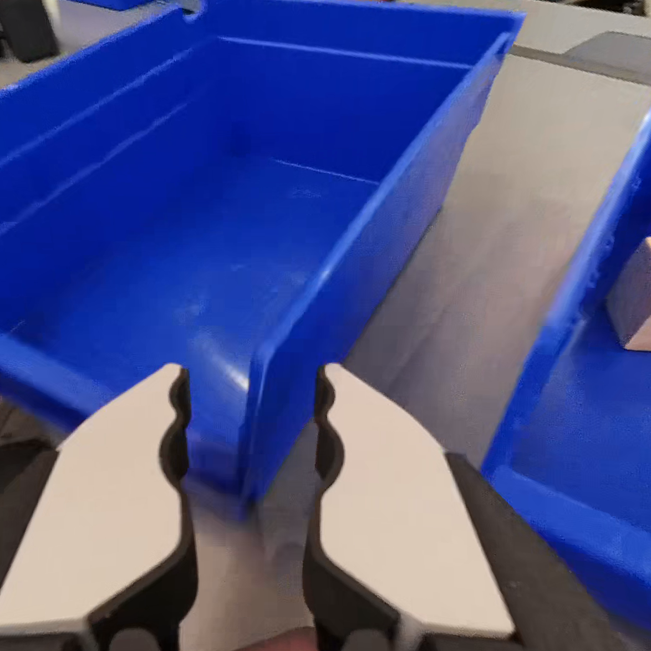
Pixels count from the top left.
From the camera, how far is point [392, 162]?
[a] 0.346 meters [b] 0.751 meters [c] 0.160 meters
[a] 0.346 meters
Tell me how far into the scene point [607, 36] sits, measured from the camera.
[a] 1.181 meters [b] 0.600 meters [c] 0.305 meters
[b] 0.600 meters
the camera and point [262, 166] less than 0.53 meters apart?
[a] No [b] Yes
[b] Yes
I want to know how far point [486, 67] is from the camera.
[a] 0.499 meters [b] 1.003 meters [c] 0.123 meters [d] 0.248 meters
[d] 0.248 meters
